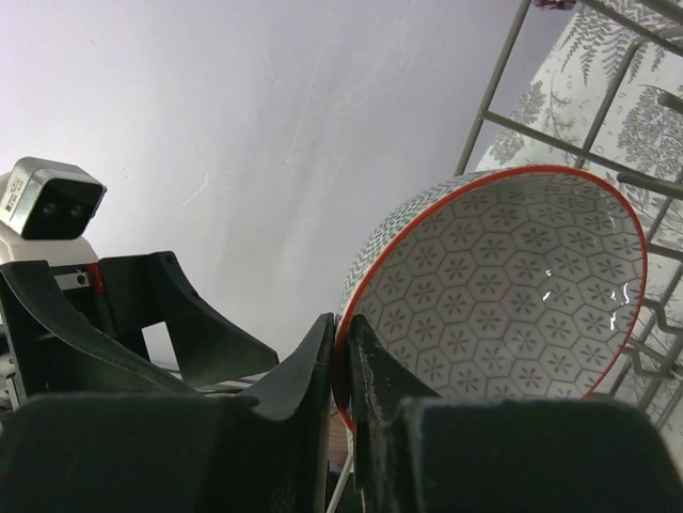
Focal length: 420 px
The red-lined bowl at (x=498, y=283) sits 0.071 meters from the gripper's fingertips.
